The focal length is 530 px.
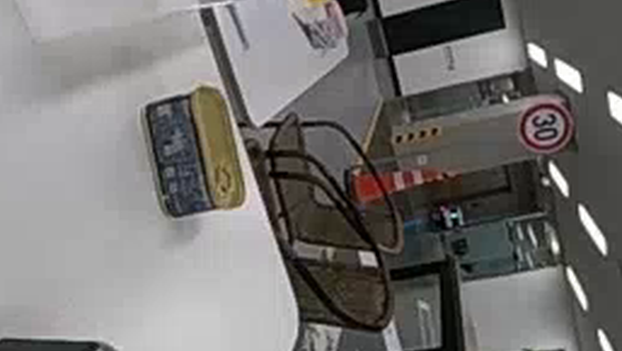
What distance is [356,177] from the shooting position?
470.8 centimetres

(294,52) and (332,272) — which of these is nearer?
(294,52)

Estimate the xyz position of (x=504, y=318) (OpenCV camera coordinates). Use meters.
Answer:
(3.177, 2.330, 8.504)

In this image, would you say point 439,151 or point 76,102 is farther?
point 439,151

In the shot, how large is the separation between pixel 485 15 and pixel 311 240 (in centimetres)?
746.3

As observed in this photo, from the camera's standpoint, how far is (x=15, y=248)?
288 millimetres

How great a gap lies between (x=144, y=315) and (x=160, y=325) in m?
0.021

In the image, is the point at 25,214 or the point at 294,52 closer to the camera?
the point at 25,214

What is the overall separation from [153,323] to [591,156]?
648.2 centimetres

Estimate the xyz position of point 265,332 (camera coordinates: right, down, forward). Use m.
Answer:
(-0.045, 0.160, 0.555)

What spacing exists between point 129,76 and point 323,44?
3.787 ft

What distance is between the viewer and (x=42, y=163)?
31.6cm

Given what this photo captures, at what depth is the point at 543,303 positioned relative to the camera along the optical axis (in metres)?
8.422

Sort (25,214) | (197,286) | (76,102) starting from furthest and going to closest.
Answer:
(197,286), (76,102), (25,214)

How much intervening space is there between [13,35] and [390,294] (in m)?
1.383

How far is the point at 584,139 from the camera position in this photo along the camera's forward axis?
6.031 metres

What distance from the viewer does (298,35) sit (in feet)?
4.354

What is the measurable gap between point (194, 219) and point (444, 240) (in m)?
8.935

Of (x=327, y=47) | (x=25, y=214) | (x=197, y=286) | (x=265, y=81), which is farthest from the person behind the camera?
(x=327, y=47)

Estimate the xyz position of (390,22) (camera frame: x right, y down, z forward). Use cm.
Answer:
(135.0, -256.3, 859.0)

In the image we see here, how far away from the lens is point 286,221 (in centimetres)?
185.6

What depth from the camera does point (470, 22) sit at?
8305mm

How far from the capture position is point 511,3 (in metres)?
8.066
